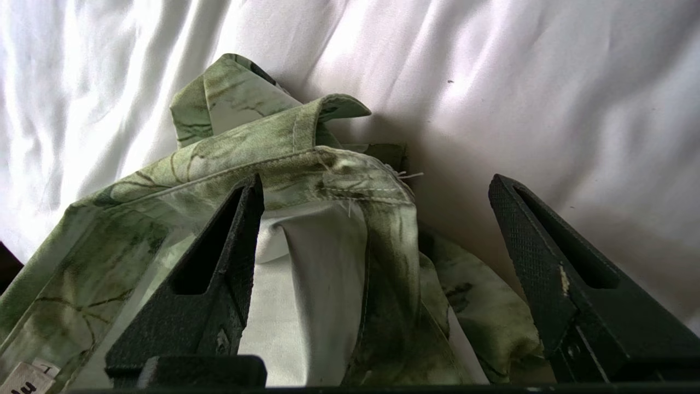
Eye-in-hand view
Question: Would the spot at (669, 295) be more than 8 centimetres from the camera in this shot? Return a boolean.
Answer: true

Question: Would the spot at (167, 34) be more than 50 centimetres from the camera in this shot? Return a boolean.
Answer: false

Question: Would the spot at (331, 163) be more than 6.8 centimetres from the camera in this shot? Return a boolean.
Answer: true

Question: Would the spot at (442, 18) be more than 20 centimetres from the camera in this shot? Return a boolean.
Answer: false

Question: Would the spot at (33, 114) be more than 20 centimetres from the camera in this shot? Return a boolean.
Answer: true

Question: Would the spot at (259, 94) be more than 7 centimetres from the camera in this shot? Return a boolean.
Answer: true

